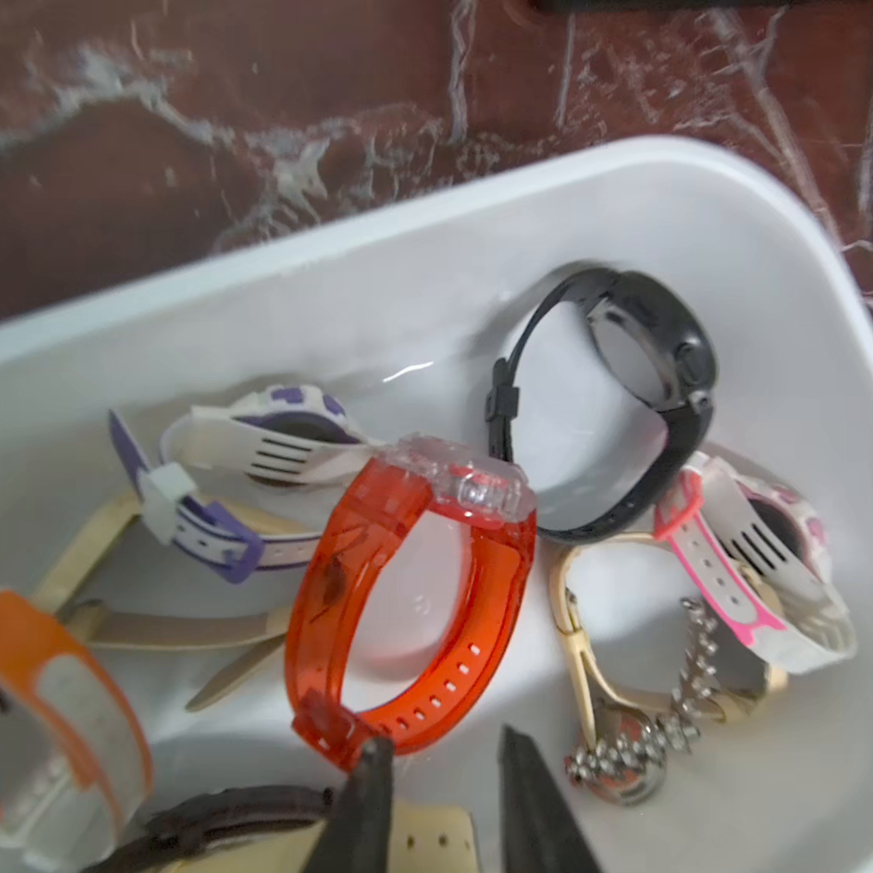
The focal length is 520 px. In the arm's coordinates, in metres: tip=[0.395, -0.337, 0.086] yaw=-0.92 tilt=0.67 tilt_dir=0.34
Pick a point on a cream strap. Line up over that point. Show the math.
Cream strap: pixel (428, 854)
Going straight down, the gripper lands at: (401, 686)
Offset right in the picture ≈ 0.000 m
Offset up in the picture ≈ -0.024 m
Picture right, in the arm's axes = (cos(yaw), sin(yaw)) = (cos(-0.92), sin(-0.92)) = (0.606, -0.796)
Picture up, in the arm's axes = (-sin(yaw), cos(yaw)) = (0.796, 0.606)
Move = offset right × picture right + offset up × picture up = 0.000 × (0.606, -0.796) + (-0.024) × (0.796, 0.606) = (-0.019, -0.015) m
New position = tip + move = (0.395, -0.337) + (-0.019, -0.015) = (0.376, -0.352) m
Length of the move = √((-0.019)² + (-0.015)²) = 0.024 m
Lined up to begin with (within 0.02 m)? 0.024 ≥ 0.02, so no
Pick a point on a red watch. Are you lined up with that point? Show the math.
Red watch: pixel (325, 594)
Going straight down, the gripper lands at: (401, 686)
Offset right in the picture ≈ -0.022 m
Offset up in the picture ≈ 0.026 m
Picture right, in the arm's axes = (cos(yaw), sin(yaw)) = (cos(-0.92), sin(-0.92)) = (0.606, -0.796)
Picture up, in the arm's axes = (-sin(yaw), cos(yaw)) = (0.796, 0.606)
Move = offset right × picture right + offset up × picture up = -0.022 × (0.606, -0.796) + 0.026 × (0.796, 0.606) = (0.007, 0.033) m
New position = tip + move = (0.395, -0.337) + (0.007, 0.033) = (0.402, -0.304) m
Length of the move = √(0.007² + 0.033²) = 0.034 m
Lined up (within 0.02 m)? 0.034 ≥ 0.02, so no
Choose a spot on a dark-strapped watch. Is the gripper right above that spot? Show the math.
Dark-strapped watch: pixel (218, 812)
Going straight down, the gripper lands at: (401, 686)
Offset right in the picture ≈ -0.047 m
Offset up in the picture ≈ -0.025 m
Picture right, in the arm's axes = (cos(yaw), sin(yaw)) = (cos(-0.92), sin(-0.92)) = (0.606, -0.796)
Picture up, in the arm's axes = (-sin(yaw), cos(yaw)) = (0.796, 0.606)
Move = offset right × picture right + offset up × picture up = -0.047 × (0.606, -0.796) + (-0.025) × (0.796, 0.606) = (-0.048, 0.022) m
New position = tip + move = (0.395, -0.337) + (-0.048, 0.022) = (0.347, -0.315) m
Length of the move = √((-0.048)² + 0.022²) = 0.053 m
Lined up (within 0.02 m)? 0.053 ≥ 0.02, so no
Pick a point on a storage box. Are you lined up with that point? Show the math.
Storage box: pixel (814, 266)
Going straight down, the gripper lands at: (401, 686)
Offset right in the picture ≈ 0.098 m
Offset up in the picture ≈ 0.102 m
Picture right, in the arm's axes = (cos(yaw), sin(yaw)) = (cos(-0.92), sin(-0.92)) = (0.606, -0.796)
Picture up, in the arm's axes = (-sin(yaw), cos(yaw)) = (0.796, 0.606)
Move = offset right × picture right + offset up × picture up = 0.098 × (0.606, -0.796) + 0.102 × (0.796, 0.606) = (0.141, -0.016) m
New position = tip + move = (0.395, -0.337) + (0.141, -0.016) = (0.536, -0.353) m
Length of the move = √(0.141² + (-0.016)²) = 0.142 m
Lined up (within 0.02 m)? 0.142 ≥ 0.02, so no
